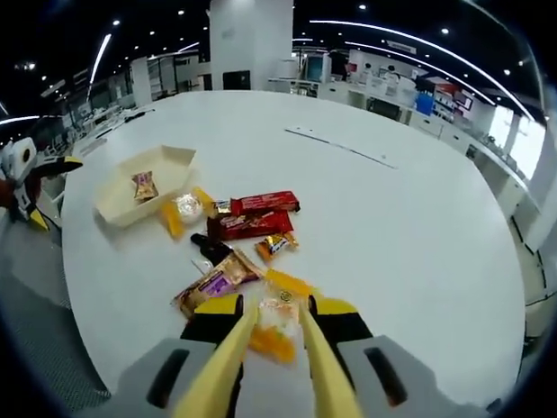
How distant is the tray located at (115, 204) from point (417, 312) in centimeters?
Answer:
46.2 cm.
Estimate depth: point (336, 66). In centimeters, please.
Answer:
304.8 cm.
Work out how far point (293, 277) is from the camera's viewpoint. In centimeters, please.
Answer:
17.7 cm.
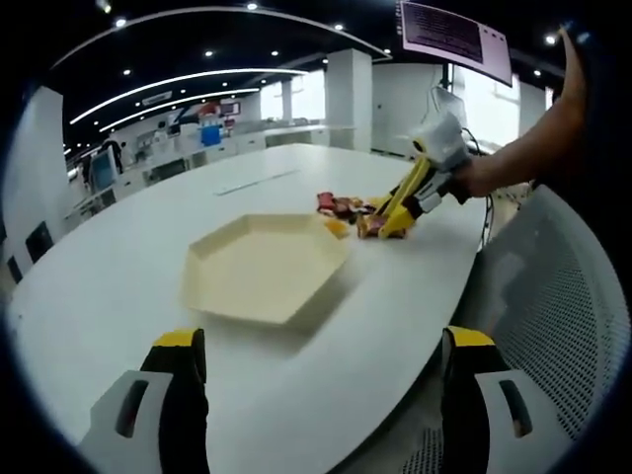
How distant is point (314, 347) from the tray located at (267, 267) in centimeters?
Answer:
12.7 cm.
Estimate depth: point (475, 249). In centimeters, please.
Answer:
29.3 cm.
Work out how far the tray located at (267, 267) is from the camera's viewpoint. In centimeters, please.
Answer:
26.5 cm.
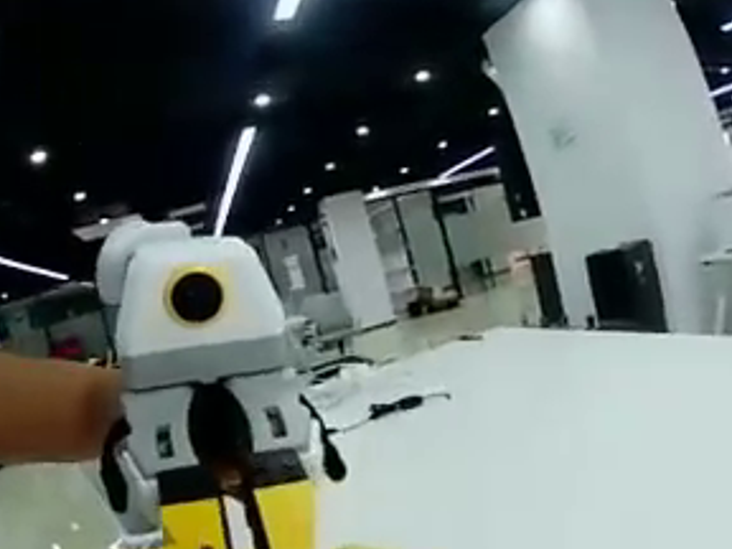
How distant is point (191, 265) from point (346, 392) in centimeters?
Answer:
141.2 cm.
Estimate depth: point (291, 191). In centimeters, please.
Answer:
540.9 cm.
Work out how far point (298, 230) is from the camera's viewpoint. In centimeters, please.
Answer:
559.1 cm.
